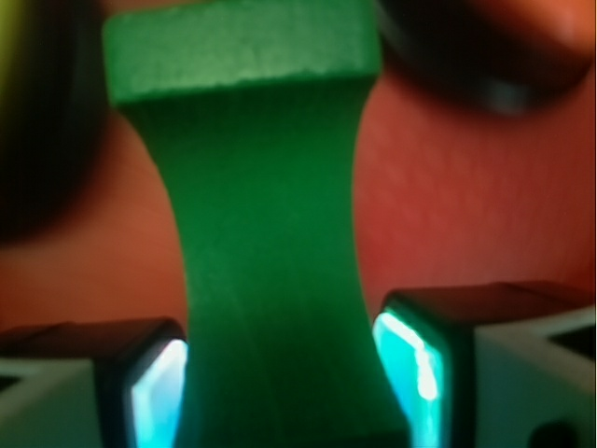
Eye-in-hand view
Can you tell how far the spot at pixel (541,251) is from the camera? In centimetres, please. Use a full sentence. Along the camera's viewing axis, the spot at pixel (541,251) is 9.0 cm out.
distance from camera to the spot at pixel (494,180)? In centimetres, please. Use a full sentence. Along the camera's viewing axis, the spot at pixel (494,180) is 8.9 cm out.
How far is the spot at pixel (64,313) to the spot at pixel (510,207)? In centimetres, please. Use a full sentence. The estimated distance from the spot at pixel (510,207) to the spot at pixel (64,313) is 13.7 cm.
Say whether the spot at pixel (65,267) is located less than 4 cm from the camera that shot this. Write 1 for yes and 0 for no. 0
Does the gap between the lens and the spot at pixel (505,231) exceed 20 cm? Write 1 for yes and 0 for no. 0
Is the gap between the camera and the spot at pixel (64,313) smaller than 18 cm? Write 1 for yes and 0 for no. 1
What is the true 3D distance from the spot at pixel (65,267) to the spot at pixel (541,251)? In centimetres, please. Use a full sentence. In the real scene, the spot at pixel (65,267) and the spot at pixel (541,251) are separated by 14.4 cm, point to point.
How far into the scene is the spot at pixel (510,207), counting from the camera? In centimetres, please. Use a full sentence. Seen from the camera, the spot at pixel (510,207) lies at a depth of 8.9 cm.
